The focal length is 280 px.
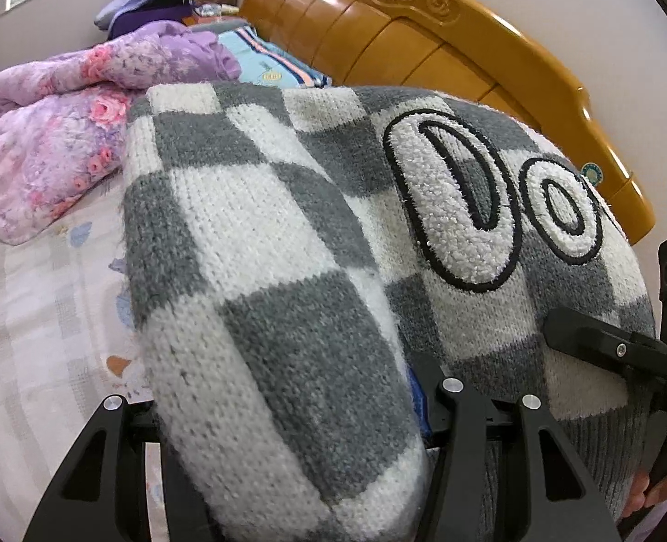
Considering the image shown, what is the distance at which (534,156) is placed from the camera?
4.57 inches

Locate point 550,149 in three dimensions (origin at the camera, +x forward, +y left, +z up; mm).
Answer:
(121, -133, 71)

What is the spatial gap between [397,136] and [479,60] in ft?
2.004

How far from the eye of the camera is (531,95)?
39.8cm

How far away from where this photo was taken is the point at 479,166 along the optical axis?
0.363 feet

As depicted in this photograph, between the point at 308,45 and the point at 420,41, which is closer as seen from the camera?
the point at 420,41

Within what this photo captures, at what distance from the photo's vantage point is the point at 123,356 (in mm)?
389

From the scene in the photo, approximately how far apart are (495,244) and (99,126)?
766 millimetres

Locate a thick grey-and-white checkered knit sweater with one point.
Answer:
[252, 241]

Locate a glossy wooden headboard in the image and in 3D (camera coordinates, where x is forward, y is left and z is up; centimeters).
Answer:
(414, 47), at (52.8, -21.4, 56.3)

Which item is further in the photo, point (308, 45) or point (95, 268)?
point (308, 45)

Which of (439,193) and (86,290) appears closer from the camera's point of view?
(439,193)

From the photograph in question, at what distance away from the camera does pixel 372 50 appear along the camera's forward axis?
1.964 ft

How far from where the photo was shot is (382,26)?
0.549 meters

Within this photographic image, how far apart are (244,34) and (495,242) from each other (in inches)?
52.30

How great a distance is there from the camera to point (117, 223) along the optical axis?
49.8 cm

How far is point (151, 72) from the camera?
433mm

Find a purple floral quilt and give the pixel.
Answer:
[45, 148]

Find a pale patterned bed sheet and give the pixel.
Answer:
(22, 333)

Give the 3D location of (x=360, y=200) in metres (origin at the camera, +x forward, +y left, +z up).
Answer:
(0.118, -0.012, 0.030)
